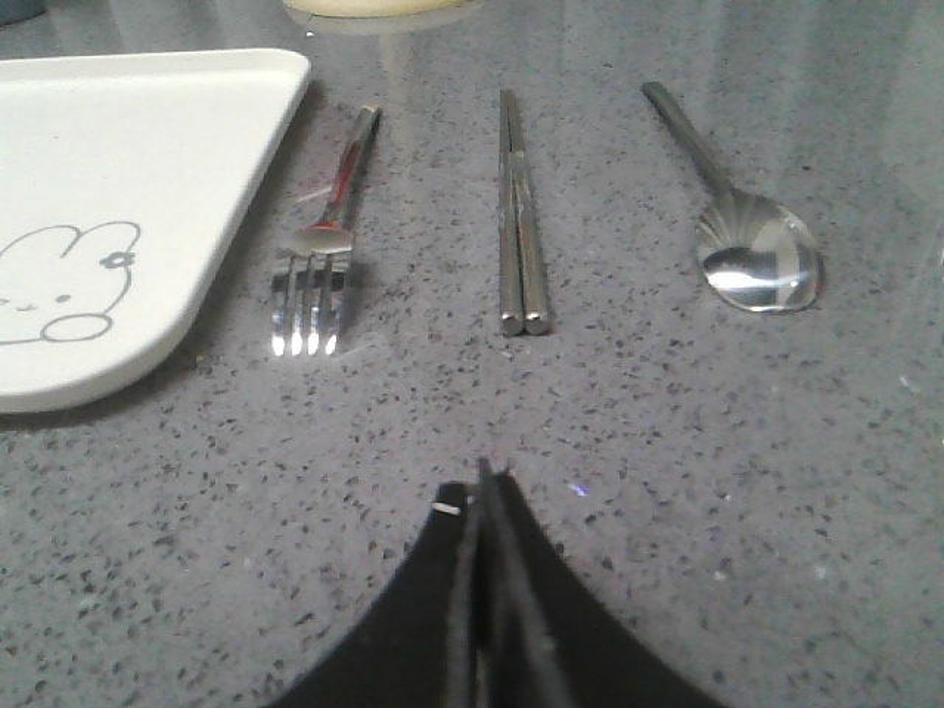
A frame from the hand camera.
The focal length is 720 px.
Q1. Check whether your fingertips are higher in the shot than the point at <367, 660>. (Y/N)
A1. Y

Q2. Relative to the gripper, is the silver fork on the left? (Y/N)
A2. Y

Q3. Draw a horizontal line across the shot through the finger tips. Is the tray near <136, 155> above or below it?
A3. above

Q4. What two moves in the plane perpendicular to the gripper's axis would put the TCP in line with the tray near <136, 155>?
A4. left 147 mm, up 33 mm

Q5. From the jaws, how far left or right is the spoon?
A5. right 88 mm

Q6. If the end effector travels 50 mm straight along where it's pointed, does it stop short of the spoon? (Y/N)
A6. Y

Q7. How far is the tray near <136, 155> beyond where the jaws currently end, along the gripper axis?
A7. 223 mm

